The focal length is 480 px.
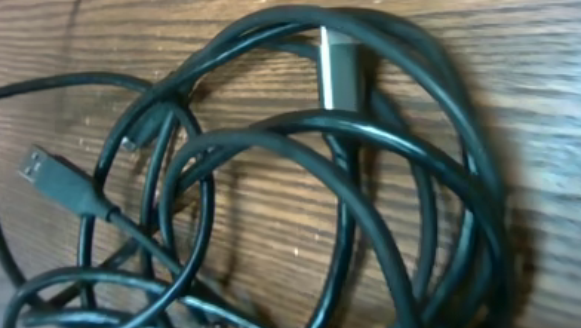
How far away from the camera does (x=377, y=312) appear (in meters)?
0.121

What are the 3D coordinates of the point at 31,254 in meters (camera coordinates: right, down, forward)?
(-0.131, 0.046, 0.258)

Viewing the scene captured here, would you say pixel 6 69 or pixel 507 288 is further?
pixel 6 69

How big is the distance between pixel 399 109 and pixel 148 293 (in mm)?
96

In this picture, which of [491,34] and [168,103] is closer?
[491,34]

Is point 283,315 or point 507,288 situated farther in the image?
point 283,315

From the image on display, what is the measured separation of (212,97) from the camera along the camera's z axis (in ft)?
0.539

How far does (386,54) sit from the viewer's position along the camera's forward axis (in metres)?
0.105

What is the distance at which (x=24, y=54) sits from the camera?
263 millimetres

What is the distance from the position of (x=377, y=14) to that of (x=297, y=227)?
0.063 m

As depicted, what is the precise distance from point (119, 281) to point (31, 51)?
6.21 inches

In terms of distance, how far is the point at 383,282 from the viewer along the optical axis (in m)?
0.120

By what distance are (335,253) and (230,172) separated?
0.051 m

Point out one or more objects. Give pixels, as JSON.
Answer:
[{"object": "cables", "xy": [313, 193]}]

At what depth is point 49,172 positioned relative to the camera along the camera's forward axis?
183 millimetres

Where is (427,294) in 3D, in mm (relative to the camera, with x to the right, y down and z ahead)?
(32, 31, 109)

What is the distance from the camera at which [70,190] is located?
17.9 centimetres

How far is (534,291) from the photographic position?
0.096 metres
